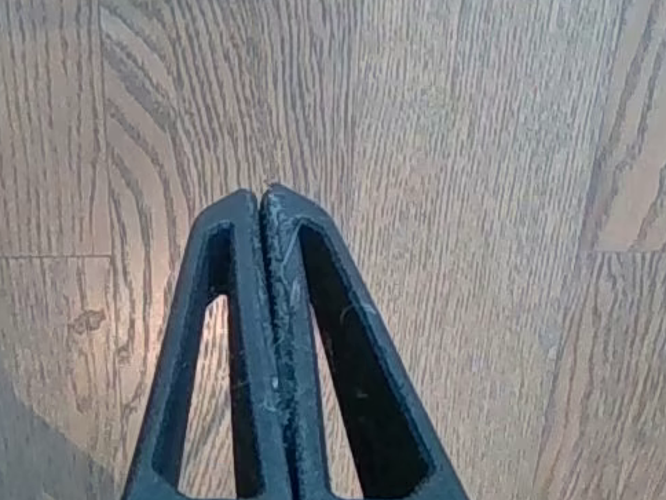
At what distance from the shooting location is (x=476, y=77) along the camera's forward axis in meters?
0.45

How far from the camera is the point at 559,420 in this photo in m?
0.53

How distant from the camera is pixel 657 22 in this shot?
44.9 centimetres

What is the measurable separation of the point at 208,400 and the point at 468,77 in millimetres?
223

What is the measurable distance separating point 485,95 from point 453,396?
17.2cm

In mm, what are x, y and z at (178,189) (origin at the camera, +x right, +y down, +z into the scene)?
(-81, -31, 450)

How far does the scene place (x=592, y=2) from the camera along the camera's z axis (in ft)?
1.45

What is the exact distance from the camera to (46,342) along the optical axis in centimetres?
47.5

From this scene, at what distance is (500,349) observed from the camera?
1.673ft

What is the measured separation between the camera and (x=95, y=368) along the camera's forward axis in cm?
48.6

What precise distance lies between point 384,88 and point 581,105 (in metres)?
0.10

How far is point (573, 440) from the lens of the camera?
54.0cm

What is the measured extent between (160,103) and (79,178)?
5.8 centimetres

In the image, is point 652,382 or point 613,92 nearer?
point 613,92

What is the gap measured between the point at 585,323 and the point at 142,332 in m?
0.24

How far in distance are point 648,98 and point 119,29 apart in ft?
0.85

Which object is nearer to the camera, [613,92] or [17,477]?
[613,92]

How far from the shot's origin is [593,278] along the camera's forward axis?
0.50 m

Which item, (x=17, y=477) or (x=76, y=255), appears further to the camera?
(x=17, y=477)

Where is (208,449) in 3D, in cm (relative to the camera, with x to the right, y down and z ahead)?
(-7.5, 11.7, 51.4)

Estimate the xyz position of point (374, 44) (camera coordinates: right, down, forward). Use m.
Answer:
(0.018, -0.098, 0.434)
